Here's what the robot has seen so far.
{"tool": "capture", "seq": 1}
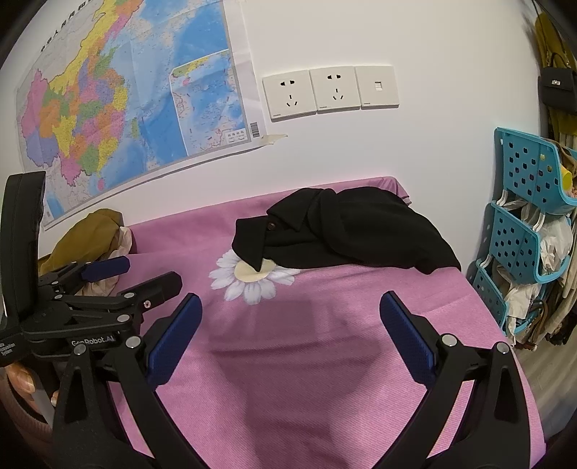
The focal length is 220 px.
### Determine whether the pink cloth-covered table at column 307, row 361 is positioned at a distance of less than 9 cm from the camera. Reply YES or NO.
NO.

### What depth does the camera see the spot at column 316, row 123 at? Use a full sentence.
Relative to the camera, the spot at column 316, row 123 sits at a depth of 37.2 cm.

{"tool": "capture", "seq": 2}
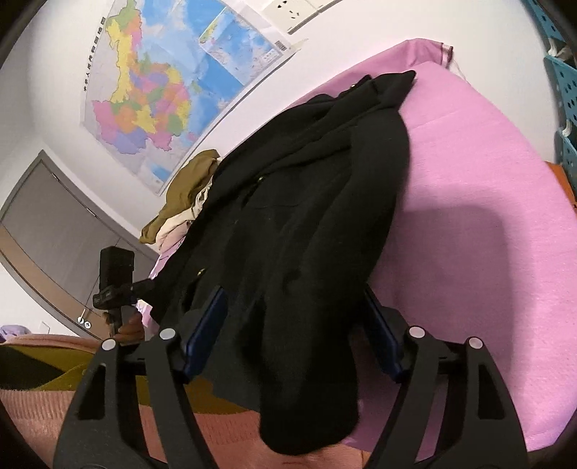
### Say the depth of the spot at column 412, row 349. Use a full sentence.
Seen from the camera, the spot at column 412, row 349 lies at a depth of 6.5 cm.

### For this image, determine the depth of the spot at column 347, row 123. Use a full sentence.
The camera's distance to the spot at column 347, row 123 comes out to 23.7 cm.

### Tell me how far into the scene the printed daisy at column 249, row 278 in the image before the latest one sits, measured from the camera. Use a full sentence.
The printed daisy at column 249, row 278 in the image before the latest one sits 26.5 cm from the camera.

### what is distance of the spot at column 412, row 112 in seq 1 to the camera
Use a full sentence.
The depth at the spot at column 412, row 112 in seq 1 is 34.8 cm.

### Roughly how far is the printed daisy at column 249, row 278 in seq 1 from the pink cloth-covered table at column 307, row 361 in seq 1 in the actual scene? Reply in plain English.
Straight-line distance, the printed daisy at column 249, row 278 in seq 1 to the pink cloth-covered table at column 307, row 361 in seq 1: 12.8 cm.

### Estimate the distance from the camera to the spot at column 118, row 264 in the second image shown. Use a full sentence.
The spot at column 118, row 264 in the second image shown has a depth from the camera of 30.9 cm.

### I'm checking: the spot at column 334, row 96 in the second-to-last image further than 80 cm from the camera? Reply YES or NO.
NO.

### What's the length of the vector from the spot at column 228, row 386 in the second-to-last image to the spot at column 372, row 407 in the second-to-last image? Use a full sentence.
The Euclidean distance from the spot at column 228, row 386 in the second-to-last image to the spot at column 372, row 407 in the second-to-last image measures 11.9 cm.

